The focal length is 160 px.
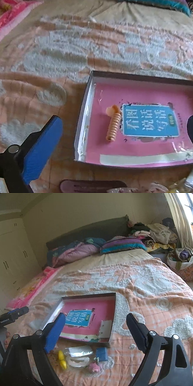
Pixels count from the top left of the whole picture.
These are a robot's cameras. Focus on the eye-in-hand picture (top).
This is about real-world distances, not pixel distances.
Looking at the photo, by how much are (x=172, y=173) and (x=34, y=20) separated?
83.2cm

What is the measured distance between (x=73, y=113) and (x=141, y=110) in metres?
0.149

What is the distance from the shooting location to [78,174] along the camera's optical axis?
0.794 feet

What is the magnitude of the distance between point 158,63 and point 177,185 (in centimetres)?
37.4

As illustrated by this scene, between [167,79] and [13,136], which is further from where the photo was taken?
[167,79]

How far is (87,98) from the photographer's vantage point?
33.6cm

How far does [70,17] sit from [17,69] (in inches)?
15.70

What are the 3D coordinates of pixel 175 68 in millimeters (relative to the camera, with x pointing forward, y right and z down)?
(436, 247, -86)

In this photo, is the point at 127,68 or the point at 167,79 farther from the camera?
the point at 127,68

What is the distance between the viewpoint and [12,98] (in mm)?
341

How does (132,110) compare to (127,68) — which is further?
(127,68)

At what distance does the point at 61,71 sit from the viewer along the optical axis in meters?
0.417

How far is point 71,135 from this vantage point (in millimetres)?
293

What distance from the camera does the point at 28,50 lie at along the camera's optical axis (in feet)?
1.602

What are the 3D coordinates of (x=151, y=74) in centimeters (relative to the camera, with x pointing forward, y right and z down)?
(42.0, 15.6, -6.3)

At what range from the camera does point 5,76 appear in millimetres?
378

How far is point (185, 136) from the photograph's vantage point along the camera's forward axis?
0.284 metres
